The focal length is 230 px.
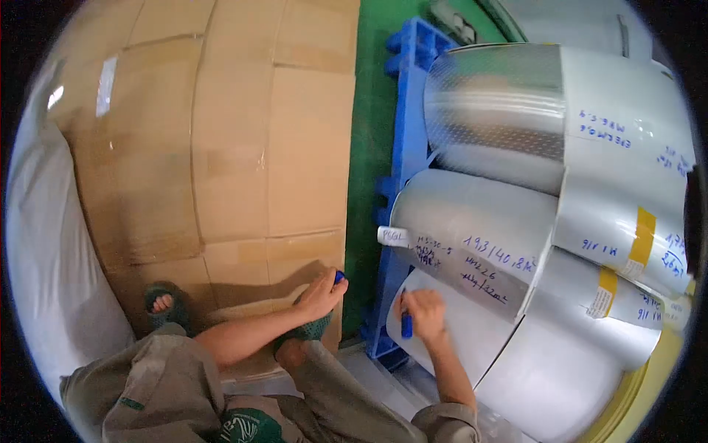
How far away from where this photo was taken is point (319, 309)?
0.38 meters

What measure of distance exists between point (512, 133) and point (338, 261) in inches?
18.22

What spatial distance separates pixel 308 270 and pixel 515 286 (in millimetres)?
399

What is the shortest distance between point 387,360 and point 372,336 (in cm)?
19.8

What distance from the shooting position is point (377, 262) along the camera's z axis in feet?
2.10

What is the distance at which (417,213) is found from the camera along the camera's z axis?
47.1cm

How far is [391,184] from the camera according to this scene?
558 millimetres

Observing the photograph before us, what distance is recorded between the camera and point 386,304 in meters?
0.64

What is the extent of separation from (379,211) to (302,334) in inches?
14.27

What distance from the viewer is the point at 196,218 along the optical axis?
12.35 inches

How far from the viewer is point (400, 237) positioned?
0.49m

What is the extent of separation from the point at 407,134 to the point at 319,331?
1.648 ft

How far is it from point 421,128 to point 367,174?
0.19 meters

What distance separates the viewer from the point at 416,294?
0.39 m

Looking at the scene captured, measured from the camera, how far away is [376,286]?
654 millimetres

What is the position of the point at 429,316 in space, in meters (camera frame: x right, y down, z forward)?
(0.131, 0.164, 0.363)

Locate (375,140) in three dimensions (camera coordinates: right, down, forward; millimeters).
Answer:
(52, -218, 574)

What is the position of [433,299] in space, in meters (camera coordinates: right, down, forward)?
(0.145, 0.142, 0.389)
